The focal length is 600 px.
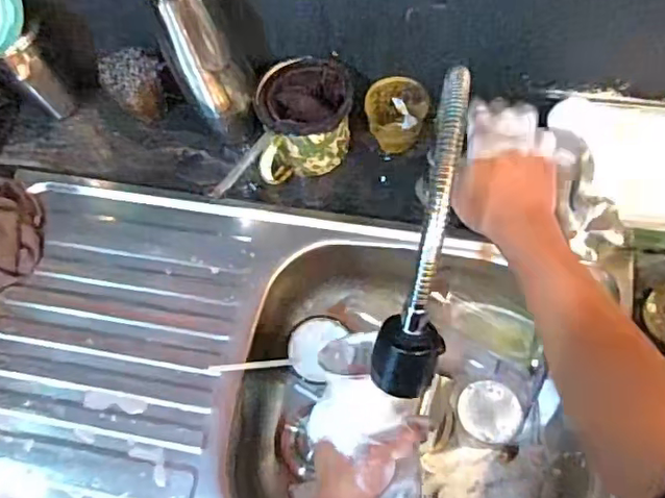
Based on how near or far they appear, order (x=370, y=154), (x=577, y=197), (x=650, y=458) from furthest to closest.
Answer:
(x=370, y=154)
(x=577, y=197)
(x=650, y=458)

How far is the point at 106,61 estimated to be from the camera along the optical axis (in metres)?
0.706

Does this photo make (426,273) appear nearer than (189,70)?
Yes

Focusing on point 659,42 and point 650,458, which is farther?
point 659,42

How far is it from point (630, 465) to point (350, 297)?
0.425 meters

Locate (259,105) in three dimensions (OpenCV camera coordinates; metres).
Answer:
(-0.083, -0.161, 0.672)

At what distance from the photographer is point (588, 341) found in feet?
1.351

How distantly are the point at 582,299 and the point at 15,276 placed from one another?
0.617 meters

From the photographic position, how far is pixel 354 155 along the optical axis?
73.1 cm

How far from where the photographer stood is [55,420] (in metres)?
0.641

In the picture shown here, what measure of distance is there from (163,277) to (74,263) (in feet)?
0.360

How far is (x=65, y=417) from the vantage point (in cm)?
64.2

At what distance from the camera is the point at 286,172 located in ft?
2.368

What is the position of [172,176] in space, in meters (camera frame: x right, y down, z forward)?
(-0.206, -0.093, 0.772)

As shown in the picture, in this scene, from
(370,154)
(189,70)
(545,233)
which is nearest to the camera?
(545,233)

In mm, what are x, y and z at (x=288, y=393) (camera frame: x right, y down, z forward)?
(-55, 179, 741)

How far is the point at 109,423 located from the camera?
634 millimetres

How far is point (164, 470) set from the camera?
62.2cm

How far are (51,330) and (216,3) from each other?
401mm

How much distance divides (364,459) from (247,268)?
11.63 inches

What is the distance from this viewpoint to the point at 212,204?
2.524 feet

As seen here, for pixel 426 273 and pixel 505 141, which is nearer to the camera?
pixel 426 273

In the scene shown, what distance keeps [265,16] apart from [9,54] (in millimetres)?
303
